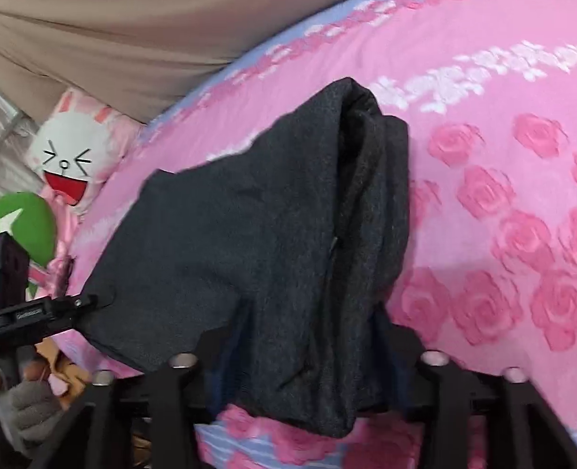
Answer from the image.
1. How far is pixel [456, 110] away from pixel [303, 419]? Use cm. A rough figure will do. Tell me briefly.
Straight line: 20cm.
2. distance camera pixel [345, 411]
Use cm. A rough figure will do. Tell me briefly.
I'd say 9cm.
3. How far does the camera sit from pixel [141, 82]? Use cm. A rough figure will do. Tell me briefly.
64cm.
4. Is pixel [303, 419] more distant from the camera than 3.9cm?
yes
5. Checking: how far is pixel [206, 138] from my camera right now? Use cm. A rough figure will do. Tell me briefly.
Roughly 38cm from the viewpoint.
6. Pixel [386, 164] or pixel [178, 325]: which one is farther away from the camera? Tell me briefly.
The more distant is pixel [178, 325].
7. Please tell me the depth of pixel [456, 110] as seen from the camera. Use cm. A rough figure will do. Tell me briefly.
It's roughly 16cm from the lens.
